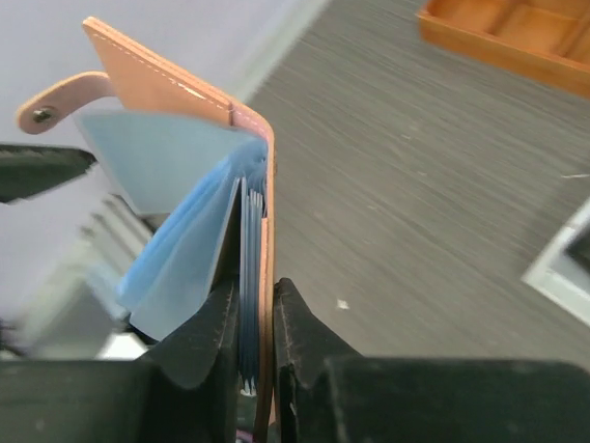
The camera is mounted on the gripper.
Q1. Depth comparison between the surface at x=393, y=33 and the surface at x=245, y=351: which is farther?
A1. surface at x=393, y=33

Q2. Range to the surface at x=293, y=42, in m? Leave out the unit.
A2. 0.700

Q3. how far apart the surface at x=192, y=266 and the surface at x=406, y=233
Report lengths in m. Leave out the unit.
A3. 0.428

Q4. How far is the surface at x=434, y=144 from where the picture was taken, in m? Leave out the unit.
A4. 0.572

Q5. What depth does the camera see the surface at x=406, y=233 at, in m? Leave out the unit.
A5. 0.550

